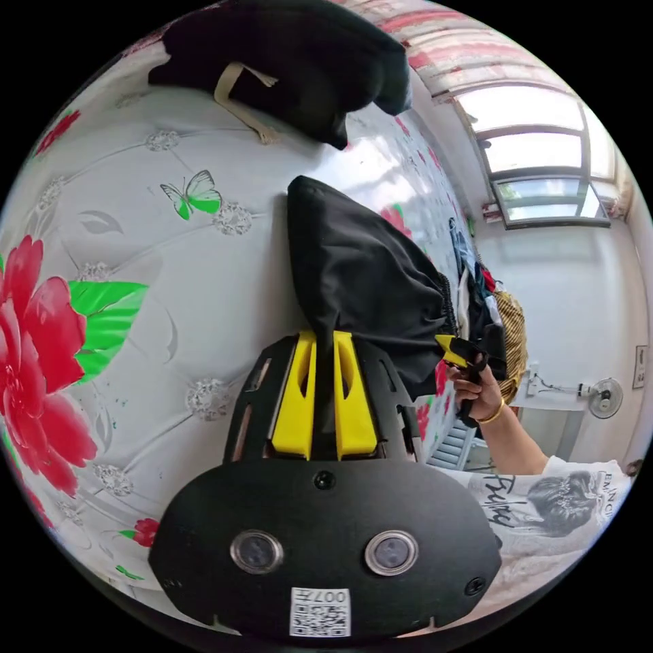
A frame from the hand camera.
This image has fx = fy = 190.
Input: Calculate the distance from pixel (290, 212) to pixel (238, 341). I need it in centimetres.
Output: Roughly 13.0 cm in a straight line.
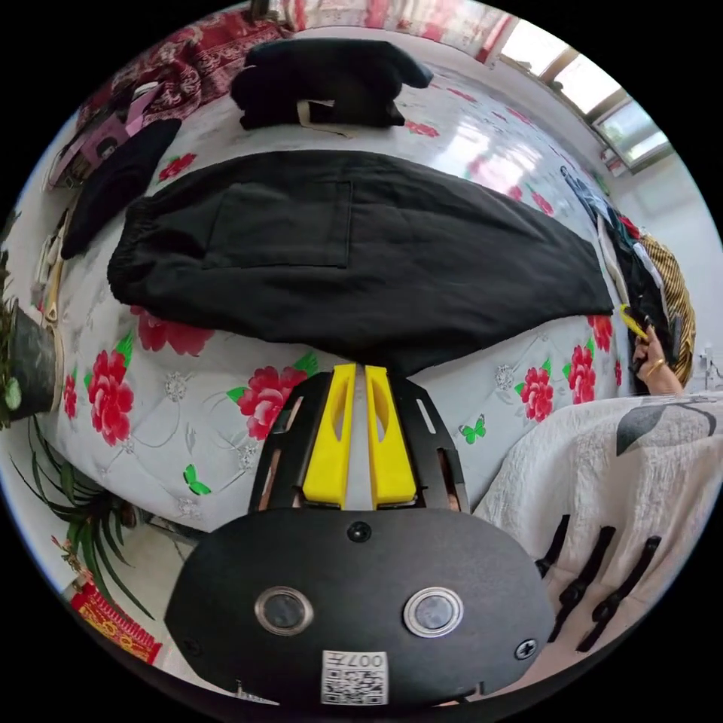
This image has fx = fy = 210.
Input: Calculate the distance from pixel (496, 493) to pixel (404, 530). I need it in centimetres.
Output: Roughly 24.4 cm in a straight line.
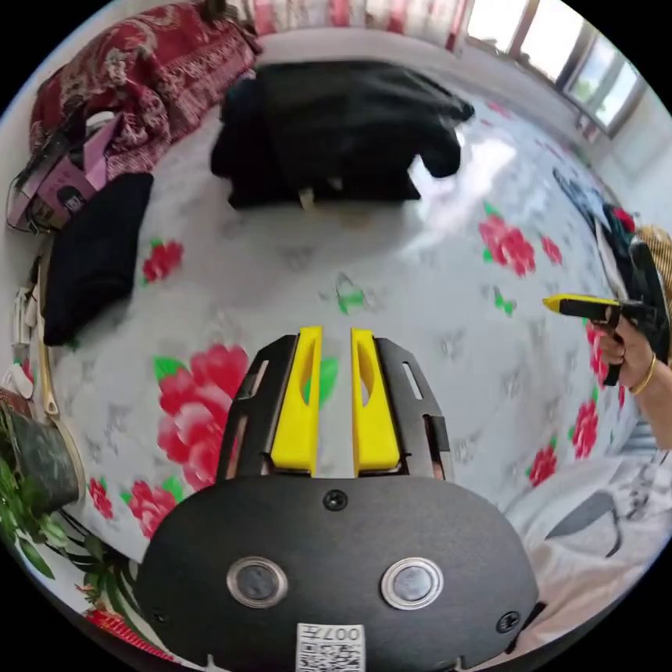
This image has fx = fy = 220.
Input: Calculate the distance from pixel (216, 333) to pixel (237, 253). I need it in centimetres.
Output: Roughly 11.4 cm in a straight line.
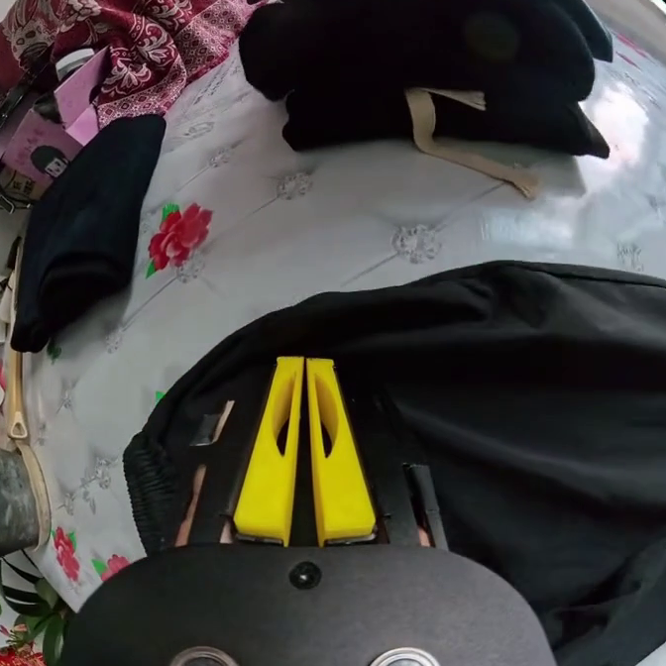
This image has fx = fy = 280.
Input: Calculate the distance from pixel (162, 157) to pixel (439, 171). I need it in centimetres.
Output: Roughly 35.3 cm in a straight line.
